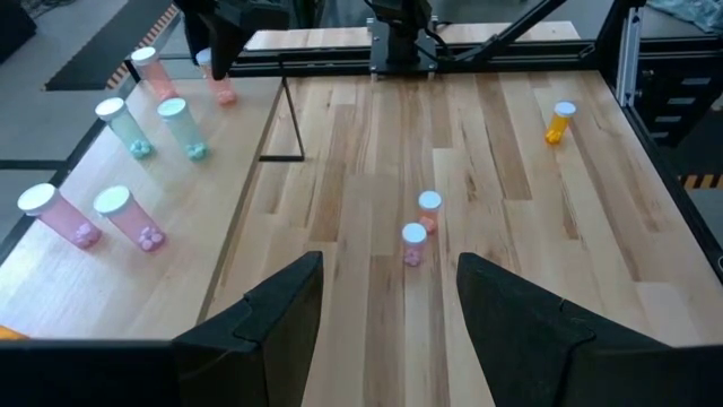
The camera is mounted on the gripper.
Distance of the pink bottle at pixel (x=43, y=204) from the gripper fingertips?
1. 18.1 cm 2. 30.4 cm 3. 10.8 cm
2
